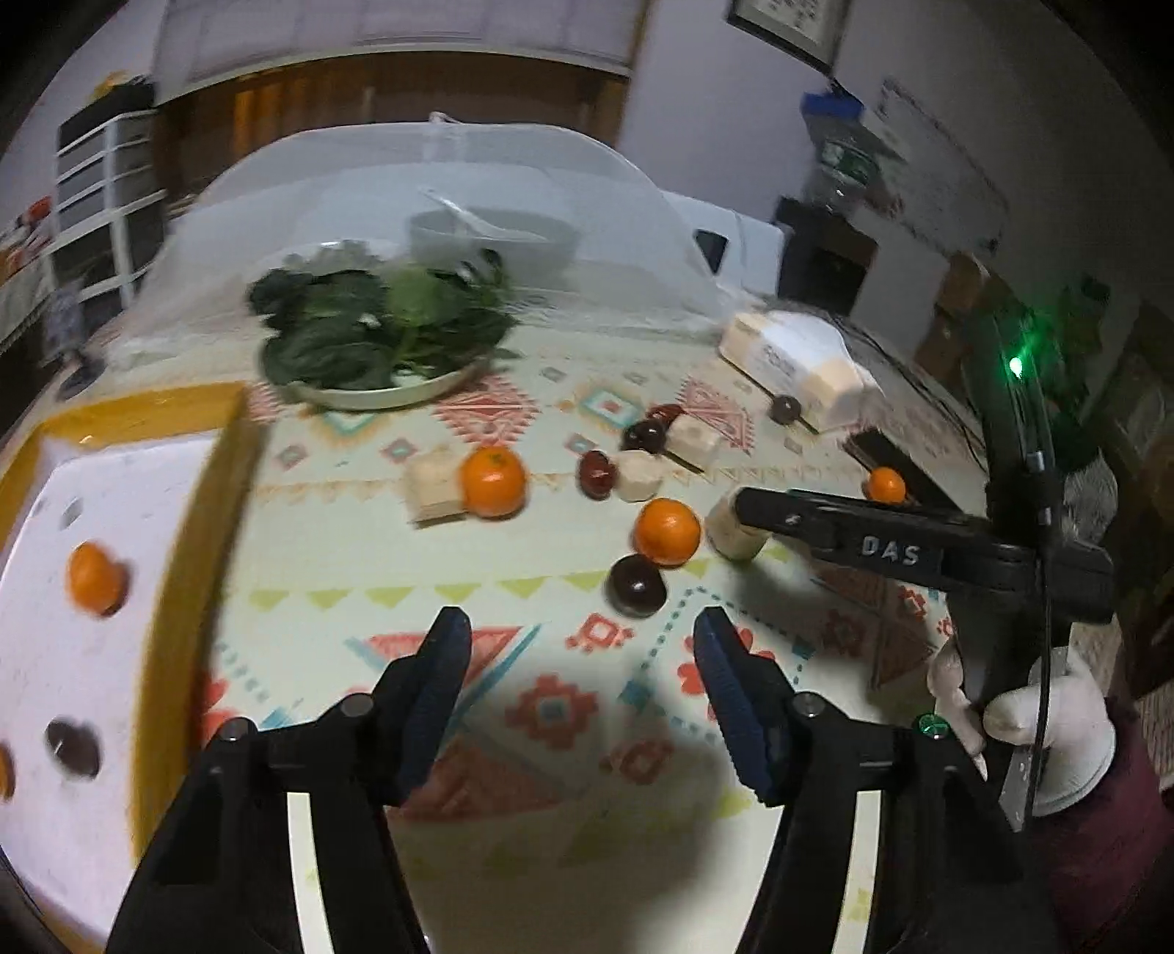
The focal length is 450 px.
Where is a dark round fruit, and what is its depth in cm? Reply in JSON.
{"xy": [637, 591], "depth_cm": 19.5}
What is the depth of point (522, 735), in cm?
15.8
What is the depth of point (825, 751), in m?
0.061
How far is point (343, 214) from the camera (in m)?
0.396
